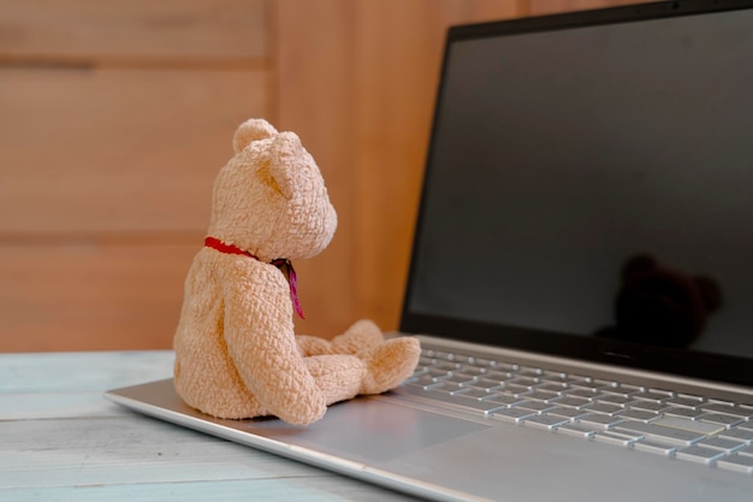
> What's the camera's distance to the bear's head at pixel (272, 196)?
approximately 26 inches
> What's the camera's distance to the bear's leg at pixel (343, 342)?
approximately 30 inches
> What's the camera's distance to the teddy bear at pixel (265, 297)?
approximately 26 inches
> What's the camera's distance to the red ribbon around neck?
approximately 27 inches
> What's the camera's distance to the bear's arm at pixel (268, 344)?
approximately 25 inches
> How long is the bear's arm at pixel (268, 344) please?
approximately 3 inches
